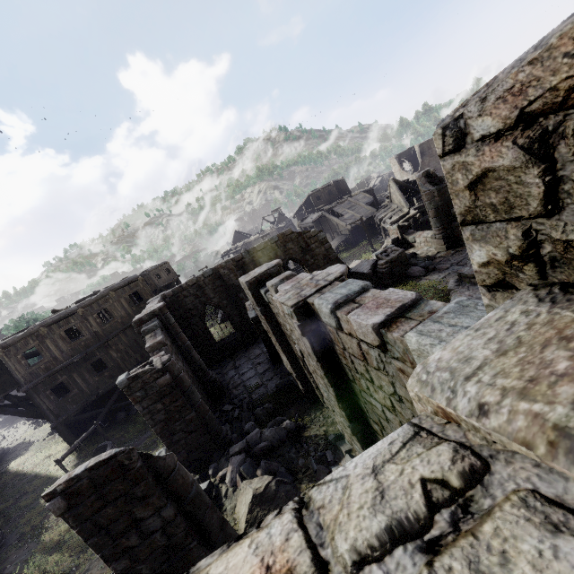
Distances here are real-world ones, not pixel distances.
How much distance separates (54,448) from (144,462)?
21796 mm

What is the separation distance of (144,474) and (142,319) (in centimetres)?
1007

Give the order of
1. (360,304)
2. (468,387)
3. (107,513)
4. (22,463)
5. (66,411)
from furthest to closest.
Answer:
(22,463) > (66,411) > (107,513) > (360,304) > (468,387)

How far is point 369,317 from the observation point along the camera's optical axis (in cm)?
364

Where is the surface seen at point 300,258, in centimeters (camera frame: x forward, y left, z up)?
(2145, -104, 211)

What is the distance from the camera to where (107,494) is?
190 inches

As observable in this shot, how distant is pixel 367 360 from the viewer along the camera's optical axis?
4.36 meters

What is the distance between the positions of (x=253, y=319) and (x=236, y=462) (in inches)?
234

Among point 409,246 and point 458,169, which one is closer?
point 458,169

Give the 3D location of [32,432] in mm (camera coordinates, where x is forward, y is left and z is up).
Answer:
(25812, 22868, -13108)

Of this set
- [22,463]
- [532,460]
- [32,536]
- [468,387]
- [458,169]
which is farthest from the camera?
[22,463]

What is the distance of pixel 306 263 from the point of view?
21.6 metres

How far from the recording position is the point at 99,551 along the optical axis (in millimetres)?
4887

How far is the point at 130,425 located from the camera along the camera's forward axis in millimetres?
18234

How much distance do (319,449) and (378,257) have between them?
1342cm

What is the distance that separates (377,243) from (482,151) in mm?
36490

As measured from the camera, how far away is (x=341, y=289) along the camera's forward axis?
4.92 m

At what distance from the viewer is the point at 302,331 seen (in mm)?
5613

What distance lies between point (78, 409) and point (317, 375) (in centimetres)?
1963

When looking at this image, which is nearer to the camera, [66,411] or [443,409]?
[443,409]

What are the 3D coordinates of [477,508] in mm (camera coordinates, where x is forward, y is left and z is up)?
(620, -412, -480)

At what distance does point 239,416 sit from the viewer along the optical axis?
12648mm

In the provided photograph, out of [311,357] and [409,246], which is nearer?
[311,357]
